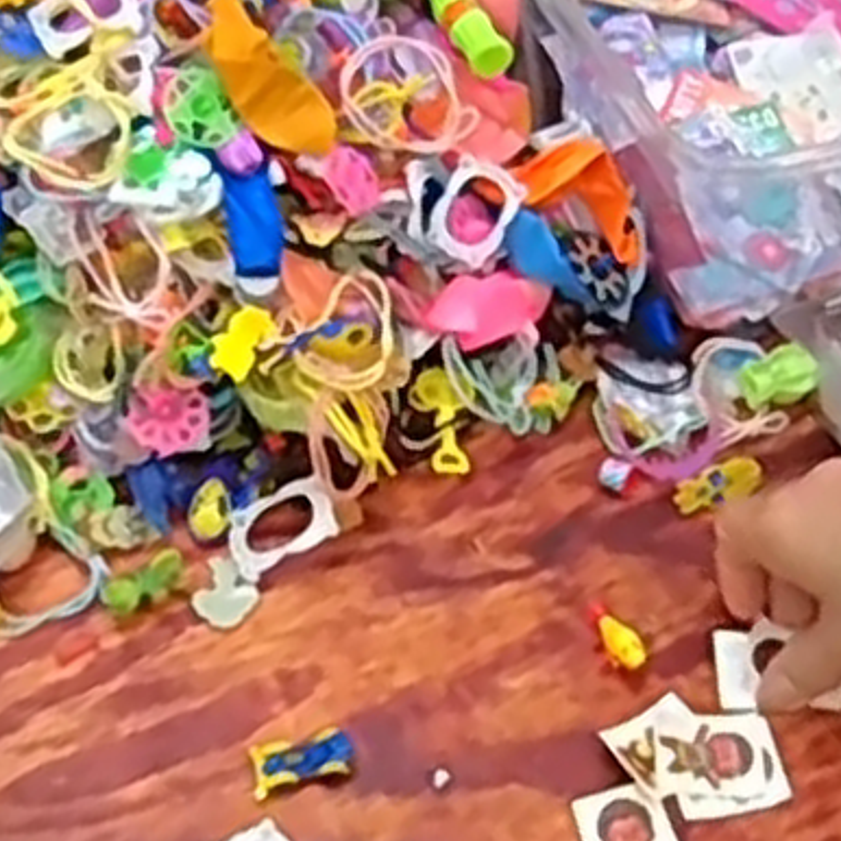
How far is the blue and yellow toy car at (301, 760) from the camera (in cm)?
51.5
